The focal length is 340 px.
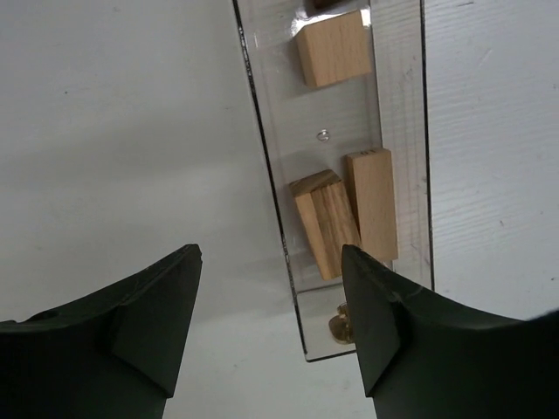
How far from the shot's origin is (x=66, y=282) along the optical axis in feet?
0.766

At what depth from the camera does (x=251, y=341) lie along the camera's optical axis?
10.38 inches

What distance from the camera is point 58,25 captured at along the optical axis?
7.15 inches

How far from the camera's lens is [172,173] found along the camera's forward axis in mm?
214

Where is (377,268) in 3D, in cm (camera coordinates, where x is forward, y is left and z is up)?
(11.0, -3.1, -1.7)

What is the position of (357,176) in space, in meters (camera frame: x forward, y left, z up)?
(0.198, -0.044, 0.022)

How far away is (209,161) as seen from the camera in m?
0.213

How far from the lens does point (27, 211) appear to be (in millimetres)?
214

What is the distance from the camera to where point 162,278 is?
4.10 inches

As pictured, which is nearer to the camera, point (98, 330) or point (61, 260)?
point (98, 330)

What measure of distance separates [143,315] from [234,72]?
15.3cm

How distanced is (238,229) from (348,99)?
108 millimetres

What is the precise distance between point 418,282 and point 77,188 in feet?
0.806

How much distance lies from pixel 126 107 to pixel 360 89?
0.457 feet

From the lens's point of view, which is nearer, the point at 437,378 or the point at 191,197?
the point at 437,378

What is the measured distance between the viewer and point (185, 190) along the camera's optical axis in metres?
0.218
